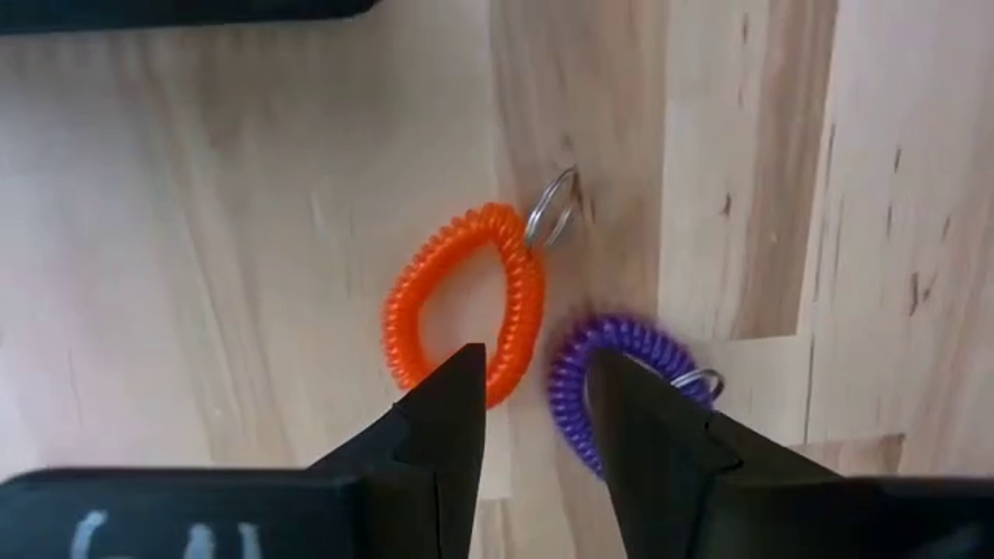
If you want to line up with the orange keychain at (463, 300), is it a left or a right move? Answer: left
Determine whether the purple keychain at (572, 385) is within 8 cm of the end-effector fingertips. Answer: yes
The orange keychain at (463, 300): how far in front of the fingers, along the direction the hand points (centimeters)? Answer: 3.4 cm
